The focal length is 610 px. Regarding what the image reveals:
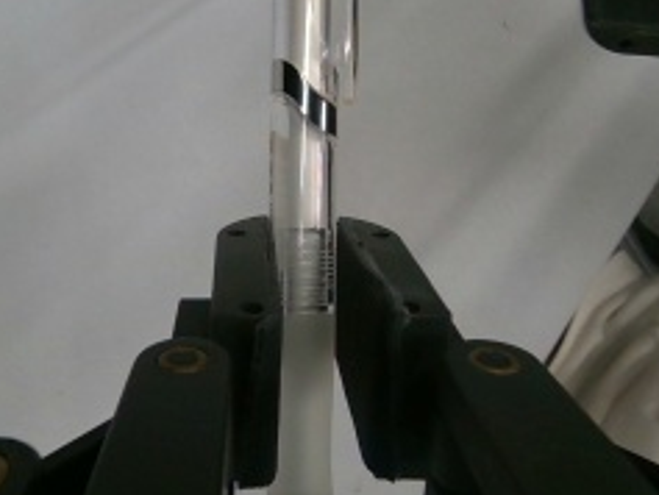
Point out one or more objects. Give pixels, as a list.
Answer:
- black band (307,98)

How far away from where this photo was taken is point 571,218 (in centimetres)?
30.7

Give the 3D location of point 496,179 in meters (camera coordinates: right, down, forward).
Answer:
(0.074, -0.030, 0.283)

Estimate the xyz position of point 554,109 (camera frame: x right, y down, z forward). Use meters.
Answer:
(0.109, -0.067, 0.312)

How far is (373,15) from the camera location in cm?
25.7

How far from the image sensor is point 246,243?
10.1cm

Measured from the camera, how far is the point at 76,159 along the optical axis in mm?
182

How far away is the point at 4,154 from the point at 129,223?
0.138ft

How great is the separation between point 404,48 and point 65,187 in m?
0.15

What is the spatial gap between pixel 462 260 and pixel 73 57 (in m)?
0.17

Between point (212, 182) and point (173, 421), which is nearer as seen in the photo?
point (173, 421)

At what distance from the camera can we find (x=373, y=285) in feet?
0.30

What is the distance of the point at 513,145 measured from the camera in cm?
29.2

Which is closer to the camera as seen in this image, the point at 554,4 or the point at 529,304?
the point at 529,304

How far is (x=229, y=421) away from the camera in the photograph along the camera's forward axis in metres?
0.07

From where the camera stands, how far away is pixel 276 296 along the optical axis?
0.09 metres

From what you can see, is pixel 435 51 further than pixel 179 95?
Yes

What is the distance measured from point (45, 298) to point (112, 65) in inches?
3.12
